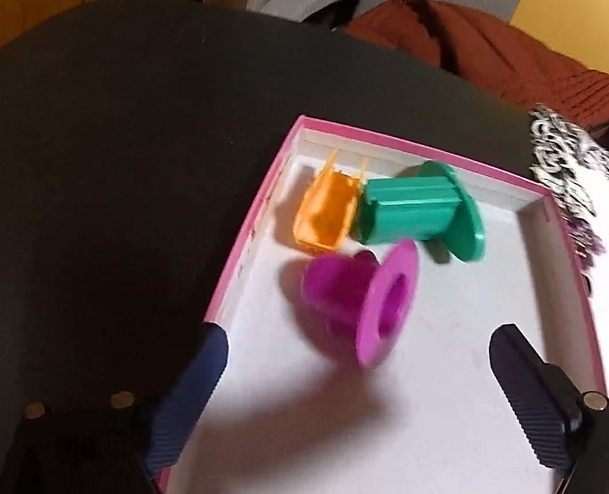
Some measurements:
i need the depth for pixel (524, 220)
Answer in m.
approximately 0.221 m
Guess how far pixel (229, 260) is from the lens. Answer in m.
approximately 0.148 m
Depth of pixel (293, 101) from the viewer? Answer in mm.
approximately 271 mm
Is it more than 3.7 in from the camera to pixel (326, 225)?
yes
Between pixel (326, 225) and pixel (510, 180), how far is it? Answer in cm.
approximately 13.5 cm
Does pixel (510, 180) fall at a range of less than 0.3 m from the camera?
yes
